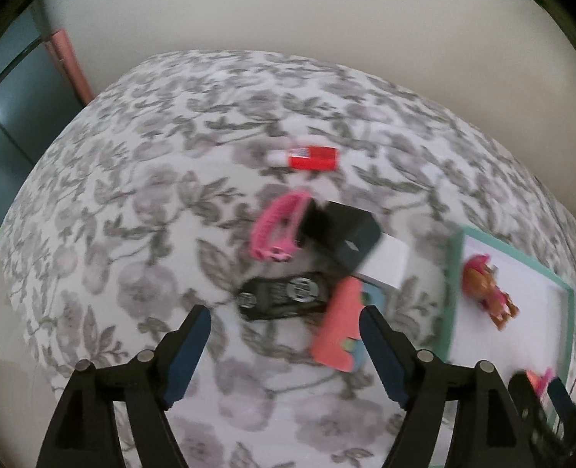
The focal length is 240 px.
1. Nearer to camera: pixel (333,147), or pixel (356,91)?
Pixel (333,147).
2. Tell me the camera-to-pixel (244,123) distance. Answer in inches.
10.9 inches.
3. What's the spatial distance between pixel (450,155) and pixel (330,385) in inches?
12.4 inches.
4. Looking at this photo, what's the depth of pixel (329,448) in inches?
5.1 inches.
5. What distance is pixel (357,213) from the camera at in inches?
6.4 inches.
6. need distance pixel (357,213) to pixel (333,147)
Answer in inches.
4.4 inches.
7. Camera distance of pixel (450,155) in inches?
10.1 inches.
